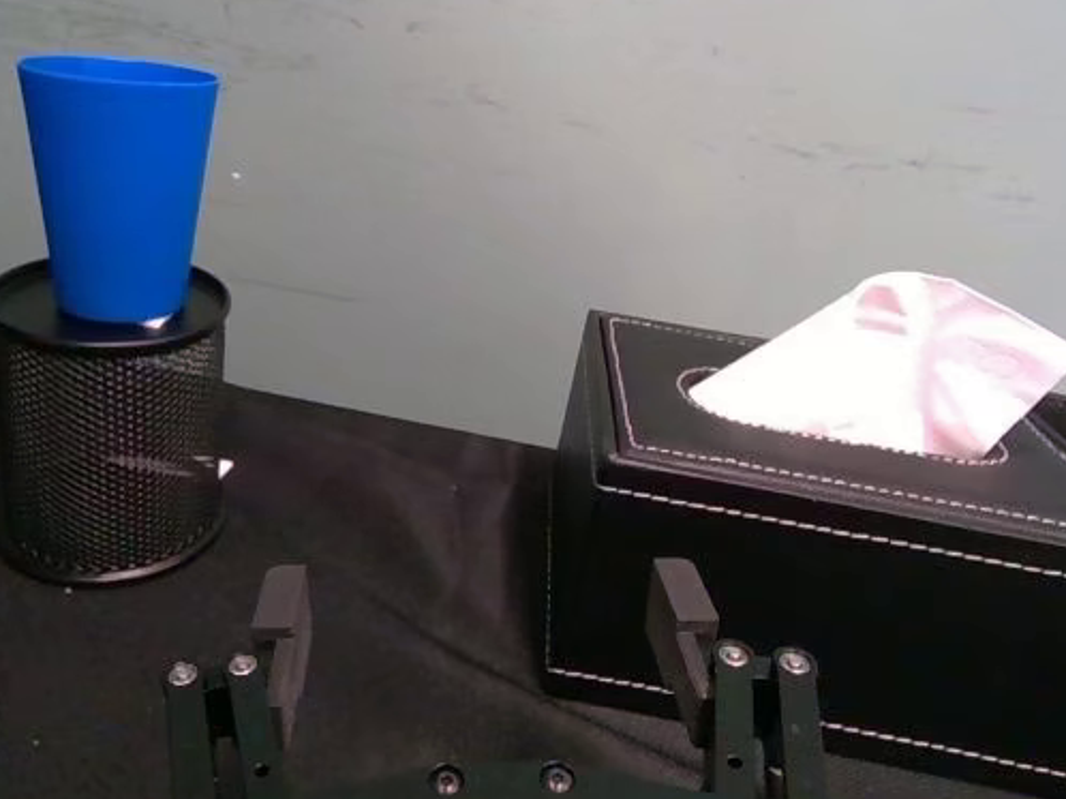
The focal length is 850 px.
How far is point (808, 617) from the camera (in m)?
0.249
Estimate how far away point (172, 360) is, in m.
0.276
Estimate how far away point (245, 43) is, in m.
0.653
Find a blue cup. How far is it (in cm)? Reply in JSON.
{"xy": [116, 125], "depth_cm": 25.1}
